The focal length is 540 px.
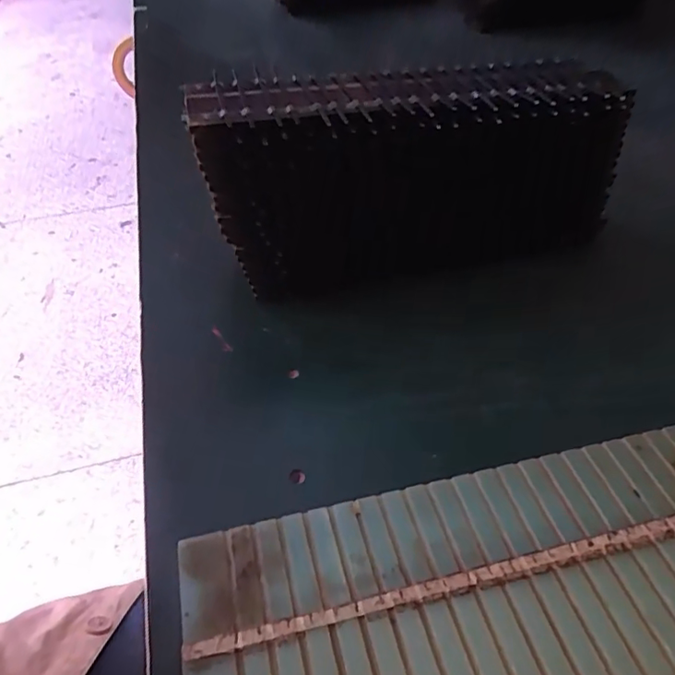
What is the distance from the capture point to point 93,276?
5.073 feet

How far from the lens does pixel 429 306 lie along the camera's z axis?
1.218ft

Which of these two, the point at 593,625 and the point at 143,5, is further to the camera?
the point at 143,5

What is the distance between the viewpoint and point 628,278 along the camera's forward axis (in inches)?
15.19

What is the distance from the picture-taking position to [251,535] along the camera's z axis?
0.245m

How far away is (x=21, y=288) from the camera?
1520 mm

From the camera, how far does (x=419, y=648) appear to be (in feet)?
0.681

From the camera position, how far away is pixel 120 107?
2.189m

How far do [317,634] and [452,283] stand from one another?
253mm

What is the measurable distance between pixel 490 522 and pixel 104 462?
104.6cm

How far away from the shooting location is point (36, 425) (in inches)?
46.99

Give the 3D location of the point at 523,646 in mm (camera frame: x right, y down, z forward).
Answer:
(72, 119, 209)

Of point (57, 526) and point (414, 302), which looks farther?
point (57, 526)

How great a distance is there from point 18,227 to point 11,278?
0.245 m

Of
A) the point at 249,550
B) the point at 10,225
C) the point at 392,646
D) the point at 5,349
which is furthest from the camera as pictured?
the point at 10,225

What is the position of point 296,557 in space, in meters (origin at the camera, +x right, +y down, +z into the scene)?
(-0.018, 0.096, 0.237)

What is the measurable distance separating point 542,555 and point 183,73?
0.549 meters

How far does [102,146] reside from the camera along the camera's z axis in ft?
6.819

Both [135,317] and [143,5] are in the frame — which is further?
[135,317]

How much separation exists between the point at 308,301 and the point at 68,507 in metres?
0.921

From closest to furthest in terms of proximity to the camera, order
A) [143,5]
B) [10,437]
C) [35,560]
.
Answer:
[143,5], [35,560], [10,437]

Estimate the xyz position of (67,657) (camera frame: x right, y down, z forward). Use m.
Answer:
(-0.188, 0.223, 0.379)

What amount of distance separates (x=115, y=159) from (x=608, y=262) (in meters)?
1.949
